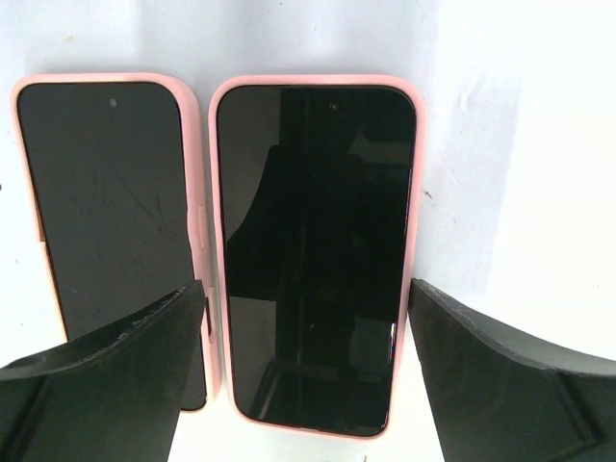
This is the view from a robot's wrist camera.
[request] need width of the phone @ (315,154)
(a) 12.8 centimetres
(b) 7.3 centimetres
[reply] (b)
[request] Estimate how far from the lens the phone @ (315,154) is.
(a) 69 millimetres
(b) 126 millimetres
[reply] (b)
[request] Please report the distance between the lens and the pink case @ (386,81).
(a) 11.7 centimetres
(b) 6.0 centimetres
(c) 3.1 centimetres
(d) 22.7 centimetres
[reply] (a)
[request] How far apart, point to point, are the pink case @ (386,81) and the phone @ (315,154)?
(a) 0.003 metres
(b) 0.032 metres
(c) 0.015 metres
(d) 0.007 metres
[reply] (b)
